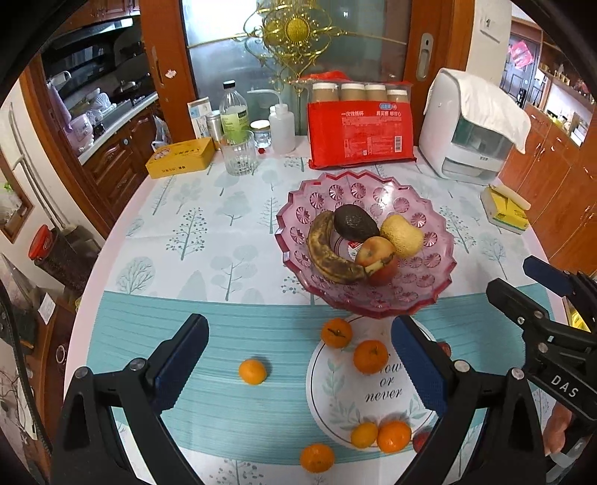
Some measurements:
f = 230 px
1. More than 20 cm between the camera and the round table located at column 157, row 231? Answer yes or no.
Yes.
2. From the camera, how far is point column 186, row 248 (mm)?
Its depth is about 386 mm.
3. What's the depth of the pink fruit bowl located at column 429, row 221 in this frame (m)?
Estimated at 0.344 m.
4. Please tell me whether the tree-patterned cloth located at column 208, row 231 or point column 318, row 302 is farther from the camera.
The tree-patterned cloth located at column 208, row 231 is farther.
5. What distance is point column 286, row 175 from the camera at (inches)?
Roughly 19.6 in.
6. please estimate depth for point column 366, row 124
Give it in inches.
About 17.2 in from the camera.
